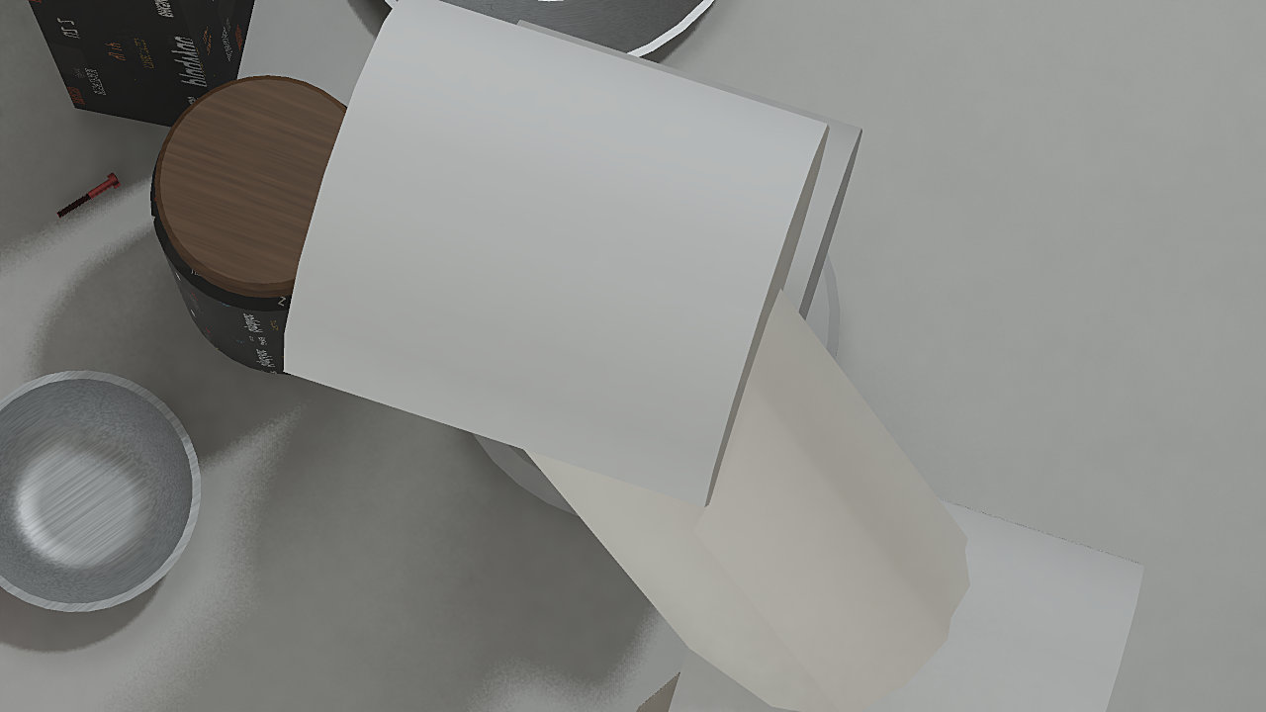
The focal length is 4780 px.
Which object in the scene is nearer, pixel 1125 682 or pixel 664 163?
pixel 664 163

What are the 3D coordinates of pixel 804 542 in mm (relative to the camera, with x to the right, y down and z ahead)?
(47, 51, 1297)

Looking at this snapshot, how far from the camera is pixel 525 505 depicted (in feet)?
5.62

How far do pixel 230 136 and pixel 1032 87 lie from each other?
12.42 inches

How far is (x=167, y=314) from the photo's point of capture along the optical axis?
1.73 metres

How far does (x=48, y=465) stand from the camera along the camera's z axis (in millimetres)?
1712

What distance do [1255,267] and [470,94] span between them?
574mm

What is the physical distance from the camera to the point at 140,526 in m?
1.71

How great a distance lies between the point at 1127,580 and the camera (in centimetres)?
136.5

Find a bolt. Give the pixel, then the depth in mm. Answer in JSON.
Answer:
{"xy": [92, 194], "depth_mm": 1732}

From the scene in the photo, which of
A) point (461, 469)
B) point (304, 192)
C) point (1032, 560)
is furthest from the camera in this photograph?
point (461, 469)

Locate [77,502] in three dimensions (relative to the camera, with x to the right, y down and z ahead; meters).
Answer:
(-0.199, 0.053, 1.709)

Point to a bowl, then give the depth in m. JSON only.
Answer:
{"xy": [91, 490], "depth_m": 1.710}

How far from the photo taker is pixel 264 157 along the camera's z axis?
160.3 cm

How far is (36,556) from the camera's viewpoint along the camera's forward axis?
5.586ft

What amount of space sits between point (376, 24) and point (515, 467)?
181 mm

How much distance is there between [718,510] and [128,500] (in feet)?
1.55

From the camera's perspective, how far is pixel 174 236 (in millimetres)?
1598

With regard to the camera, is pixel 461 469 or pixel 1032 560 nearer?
pixel 1032 560
